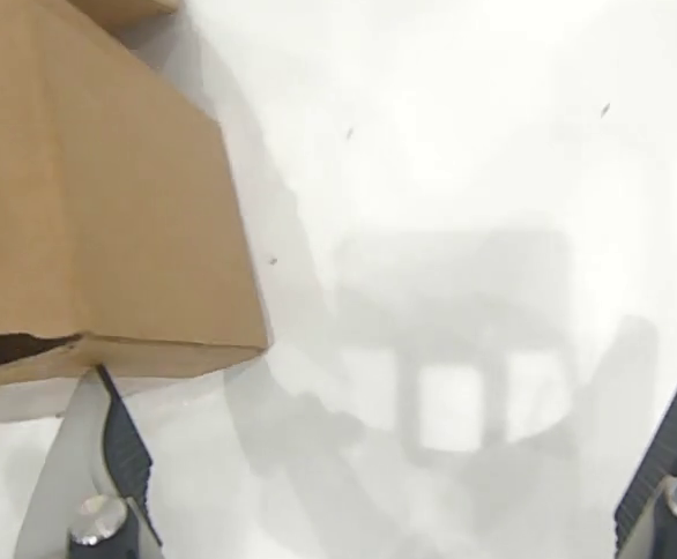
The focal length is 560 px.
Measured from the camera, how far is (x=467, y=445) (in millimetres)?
158

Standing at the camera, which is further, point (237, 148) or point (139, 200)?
point (237, 148)

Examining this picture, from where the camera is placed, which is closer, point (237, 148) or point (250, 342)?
point (250, 342)

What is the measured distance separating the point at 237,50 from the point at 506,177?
3.95 inches

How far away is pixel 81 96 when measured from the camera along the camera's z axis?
12.3 cm

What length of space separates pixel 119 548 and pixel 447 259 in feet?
0.394

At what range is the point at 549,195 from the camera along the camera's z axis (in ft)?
0.535

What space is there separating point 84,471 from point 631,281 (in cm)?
14.4

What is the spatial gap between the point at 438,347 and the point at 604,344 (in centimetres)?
4.7

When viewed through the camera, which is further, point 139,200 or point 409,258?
point 409,258

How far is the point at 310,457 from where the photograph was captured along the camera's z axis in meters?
0.169

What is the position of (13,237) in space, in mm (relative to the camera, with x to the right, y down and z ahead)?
(-60, -8, 106)

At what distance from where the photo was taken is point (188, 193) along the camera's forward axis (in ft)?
0.513

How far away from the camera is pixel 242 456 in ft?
0.572

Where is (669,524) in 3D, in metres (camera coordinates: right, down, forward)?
(0.043, 0.031, 0.065)

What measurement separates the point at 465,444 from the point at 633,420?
0.047m

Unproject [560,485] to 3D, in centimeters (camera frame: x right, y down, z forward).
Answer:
(6.4, 5.8, 15.0)

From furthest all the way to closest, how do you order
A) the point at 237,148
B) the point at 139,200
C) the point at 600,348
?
the point at 237,148
the point at 600,348
the point at 139,200

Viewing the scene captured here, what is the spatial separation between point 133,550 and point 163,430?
4.18 inches

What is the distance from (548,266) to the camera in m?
0.160

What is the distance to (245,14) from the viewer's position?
19.7cm

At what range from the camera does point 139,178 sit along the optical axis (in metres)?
0.135

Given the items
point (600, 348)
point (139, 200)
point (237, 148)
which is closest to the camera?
point (139, 200)
